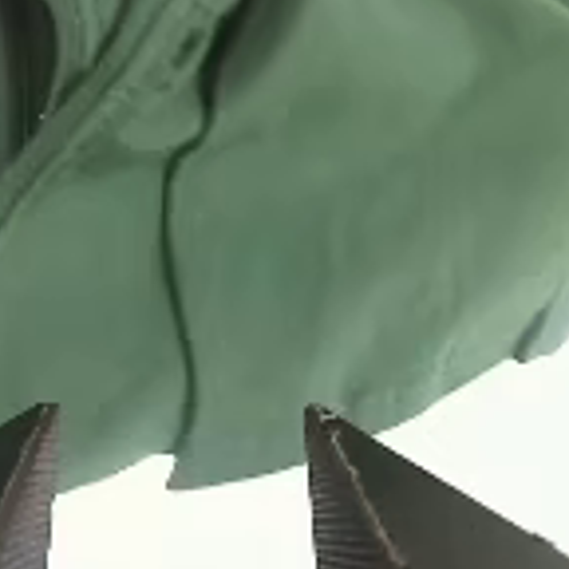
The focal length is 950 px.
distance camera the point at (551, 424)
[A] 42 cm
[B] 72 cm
[A]
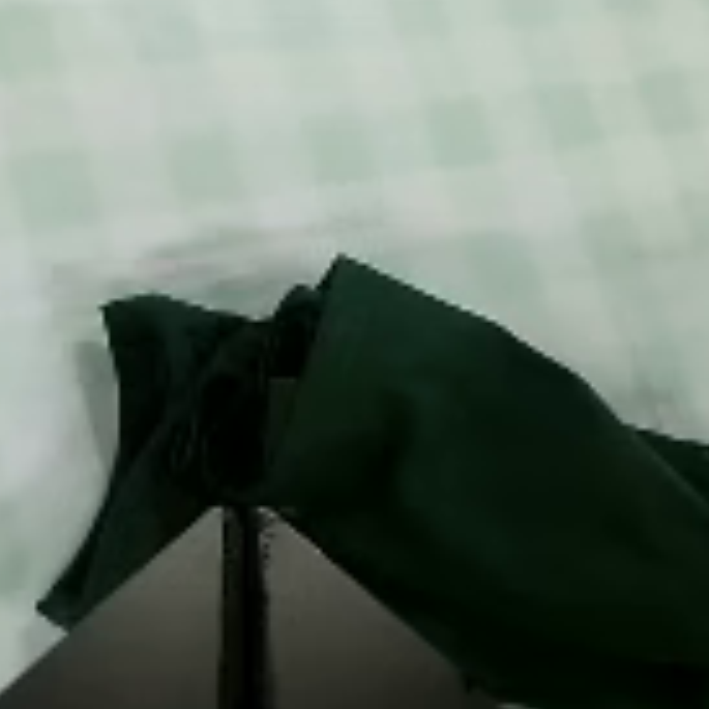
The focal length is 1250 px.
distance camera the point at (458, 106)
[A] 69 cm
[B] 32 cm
[A]
